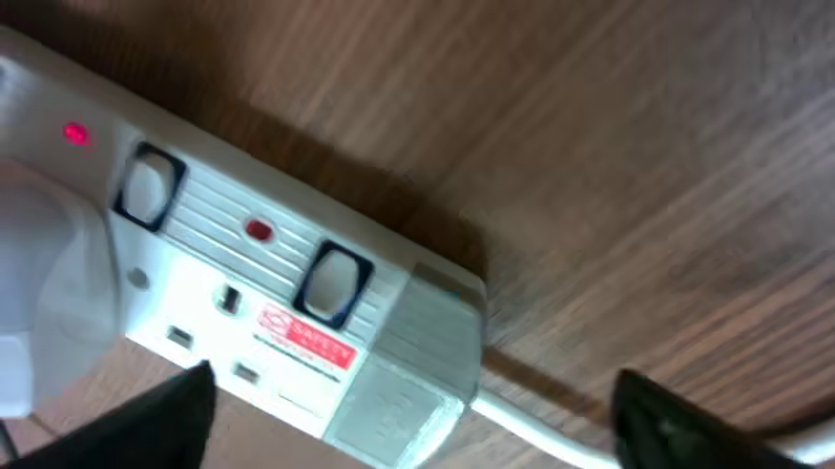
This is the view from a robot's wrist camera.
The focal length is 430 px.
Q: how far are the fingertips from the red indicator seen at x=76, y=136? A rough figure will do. ~0.11 metres
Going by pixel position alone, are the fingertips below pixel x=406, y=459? no
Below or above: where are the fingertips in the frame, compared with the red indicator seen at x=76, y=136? below
